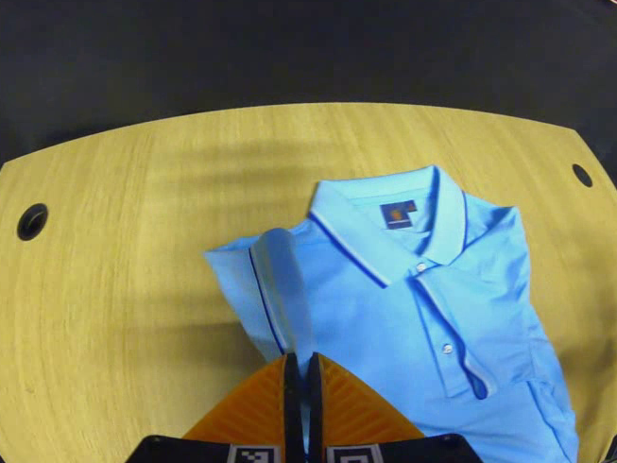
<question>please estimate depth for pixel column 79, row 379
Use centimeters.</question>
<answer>19.9 cm</answer>
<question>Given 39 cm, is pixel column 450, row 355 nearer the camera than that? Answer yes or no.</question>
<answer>yes</answer>
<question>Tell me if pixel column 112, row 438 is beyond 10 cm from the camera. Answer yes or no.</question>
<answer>yes</answer>
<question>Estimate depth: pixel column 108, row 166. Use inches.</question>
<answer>12.7 in</answer>
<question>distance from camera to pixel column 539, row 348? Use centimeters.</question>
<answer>23.2 cm</answer>
